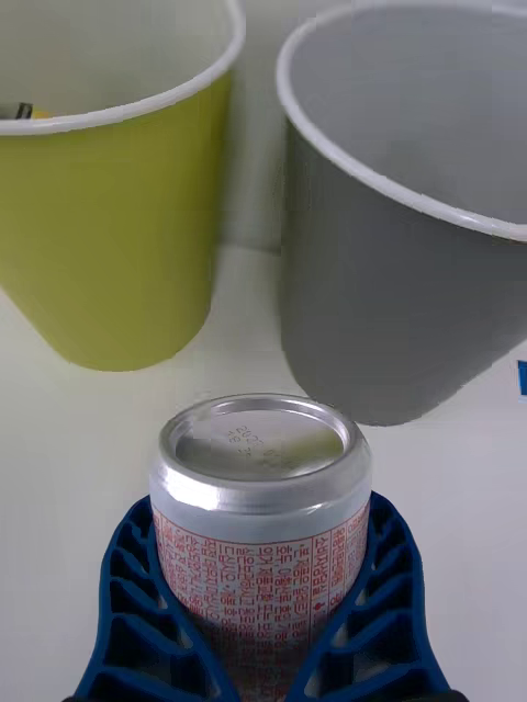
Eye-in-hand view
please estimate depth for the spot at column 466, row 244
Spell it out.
One hundred fifty-seven millimetres

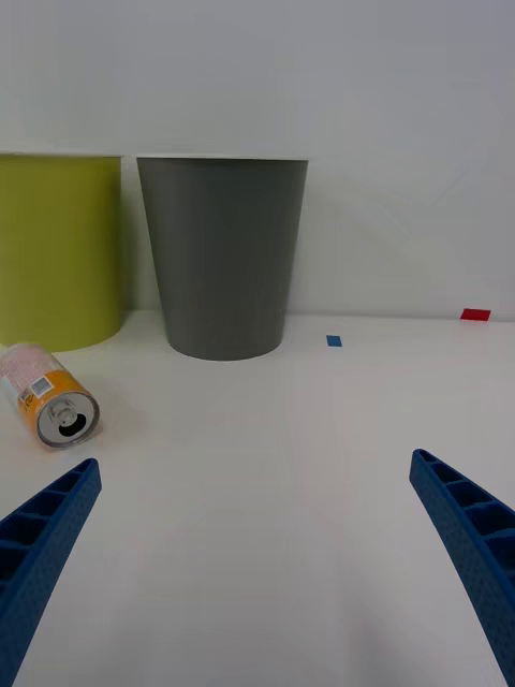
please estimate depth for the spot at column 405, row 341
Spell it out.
Five hundred eighty-three millimetres

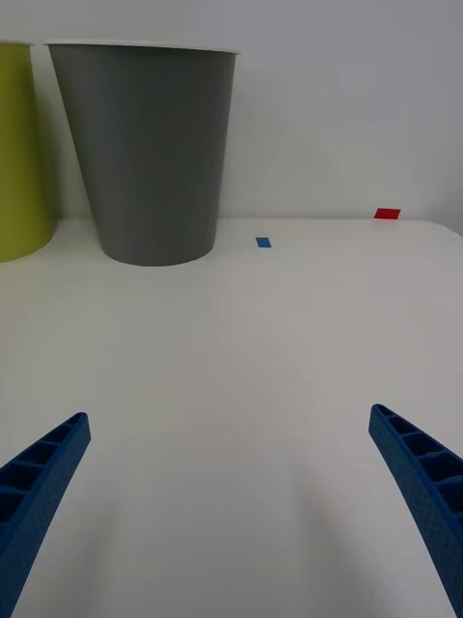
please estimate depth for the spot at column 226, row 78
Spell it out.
Three hundred ninety-three millimetres

